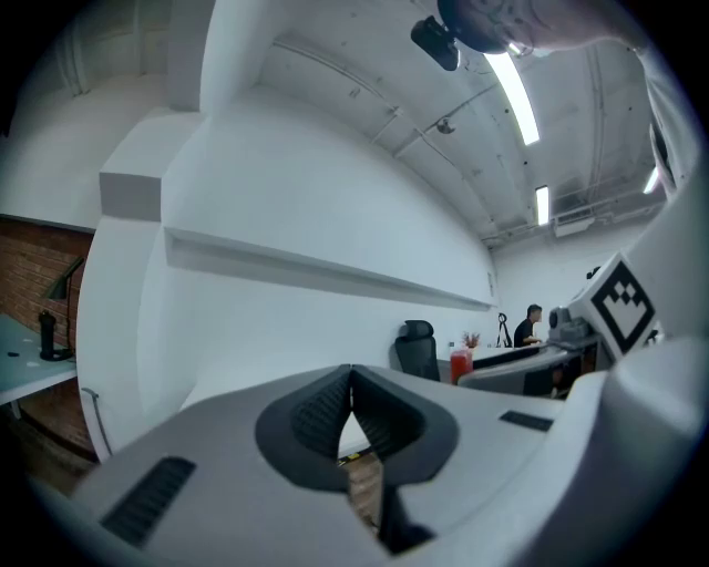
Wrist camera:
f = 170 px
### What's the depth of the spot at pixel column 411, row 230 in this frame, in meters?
1.536 meters

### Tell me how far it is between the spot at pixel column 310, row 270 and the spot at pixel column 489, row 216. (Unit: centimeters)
335.2 centimeters

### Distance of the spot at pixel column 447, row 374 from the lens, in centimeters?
131.4 centimeters

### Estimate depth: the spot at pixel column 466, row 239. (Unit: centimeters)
264.1 centimeters

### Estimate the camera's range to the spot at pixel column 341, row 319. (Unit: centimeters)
110.0 centimeters

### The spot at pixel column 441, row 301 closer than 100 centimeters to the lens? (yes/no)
No

